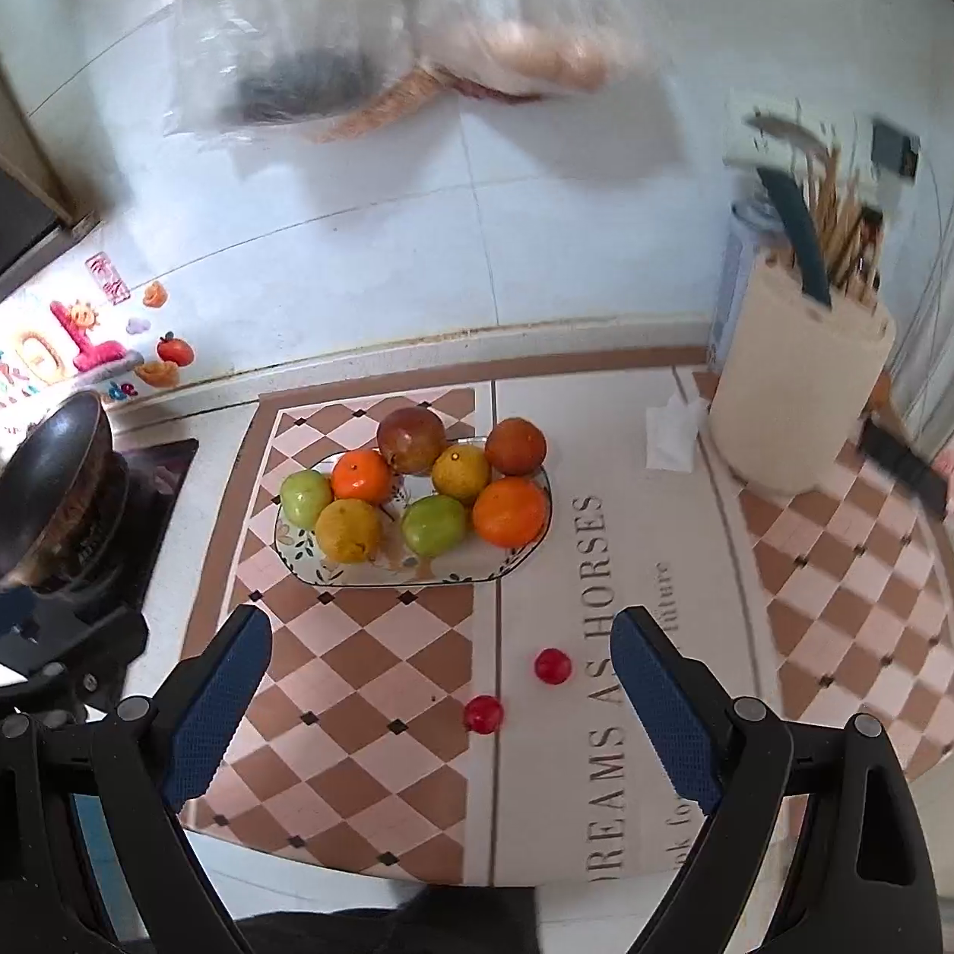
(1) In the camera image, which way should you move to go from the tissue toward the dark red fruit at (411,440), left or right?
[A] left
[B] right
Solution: A
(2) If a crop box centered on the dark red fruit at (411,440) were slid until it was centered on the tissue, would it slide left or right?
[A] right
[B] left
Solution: A
